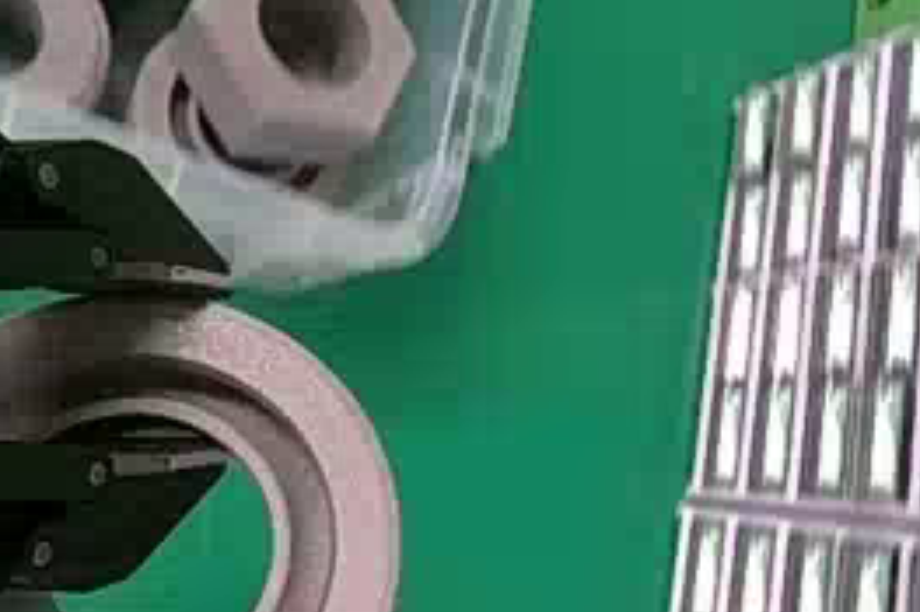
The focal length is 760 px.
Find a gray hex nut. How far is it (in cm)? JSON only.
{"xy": [295, 47], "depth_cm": 36.1}
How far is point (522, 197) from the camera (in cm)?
50.5
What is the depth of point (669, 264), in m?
0.579
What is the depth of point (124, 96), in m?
0.364
